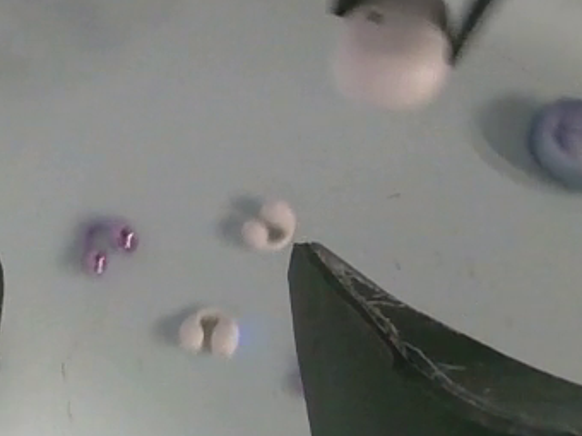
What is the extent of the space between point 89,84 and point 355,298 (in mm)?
296

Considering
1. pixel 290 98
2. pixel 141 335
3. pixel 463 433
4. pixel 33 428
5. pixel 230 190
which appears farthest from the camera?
pixel 290 98

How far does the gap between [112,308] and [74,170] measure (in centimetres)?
7.3

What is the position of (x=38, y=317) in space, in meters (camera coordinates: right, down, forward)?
(-0.119, 0.047, 0.335)

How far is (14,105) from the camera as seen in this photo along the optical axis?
362 millimetres

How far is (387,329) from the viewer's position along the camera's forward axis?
10.4cm

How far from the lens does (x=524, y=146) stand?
1.426 ft

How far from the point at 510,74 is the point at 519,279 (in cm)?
12.1

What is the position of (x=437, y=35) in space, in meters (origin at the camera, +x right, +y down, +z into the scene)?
(0.050, -0.064, 0.267)

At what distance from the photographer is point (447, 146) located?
0.421 meters

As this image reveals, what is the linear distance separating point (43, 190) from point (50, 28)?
9.5 centimetres

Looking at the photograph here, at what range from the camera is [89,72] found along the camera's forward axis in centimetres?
37.9

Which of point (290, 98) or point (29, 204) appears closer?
point (29, 204)

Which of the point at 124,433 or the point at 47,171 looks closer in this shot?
the point at 124,433

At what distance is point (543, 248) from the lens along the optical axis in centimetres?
41.7

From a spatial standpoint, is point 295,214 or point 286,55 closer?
point 295,214

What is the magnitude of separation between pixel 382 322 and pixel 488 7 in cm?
18.6

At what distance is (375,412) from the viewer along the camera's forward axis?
93 millimetres

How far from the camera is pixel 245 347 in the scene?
0.358 metres

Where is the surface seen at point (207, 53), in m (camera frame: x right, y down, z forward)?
(-0.046, -0.090, 0.400)

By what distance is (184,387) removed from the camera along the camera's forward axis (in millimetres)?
345

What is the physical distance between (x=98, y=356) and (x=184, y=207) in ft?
0.278

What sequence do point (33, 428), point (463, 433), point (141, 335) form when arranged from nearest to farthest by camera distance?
point (463, 433)
point (33, 428)
point (141, 335)
